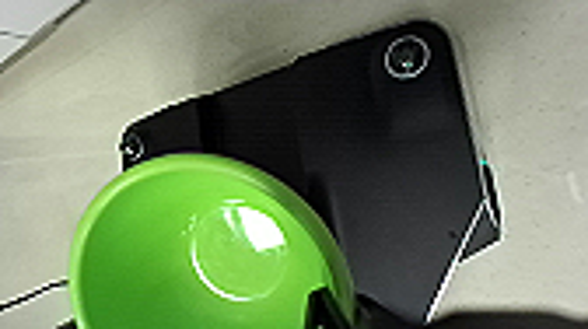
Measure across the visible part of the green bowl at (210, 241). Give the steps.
Real span ≈ 12.2 cm
Endpoints: (75, 241), (330, 241)
Span in pixels = 330 - 75 = 255 px
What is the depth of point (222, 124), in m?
0.615
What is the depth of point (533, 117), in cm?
58.6
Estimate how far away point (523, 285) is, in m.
0.617
